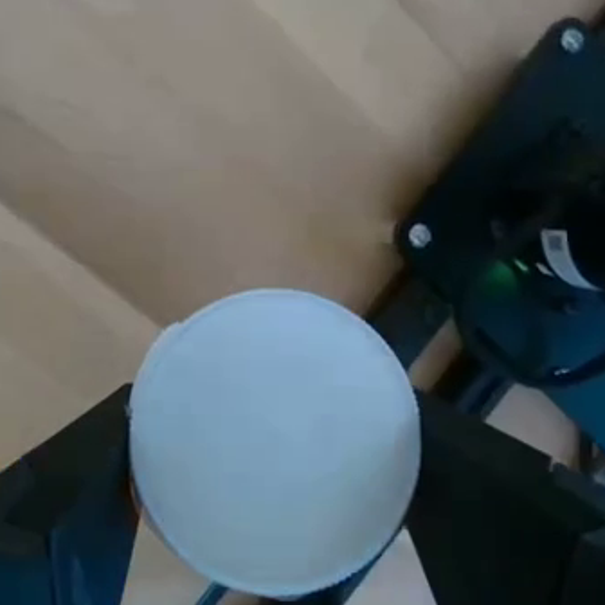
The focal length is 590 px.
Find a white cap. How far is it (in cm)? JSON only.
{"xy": [276, 431], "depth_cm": 8.8}
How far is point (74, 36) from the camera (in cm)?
22.0
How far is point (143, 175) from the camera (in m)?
0.236
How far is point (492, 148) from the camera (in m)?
0.244
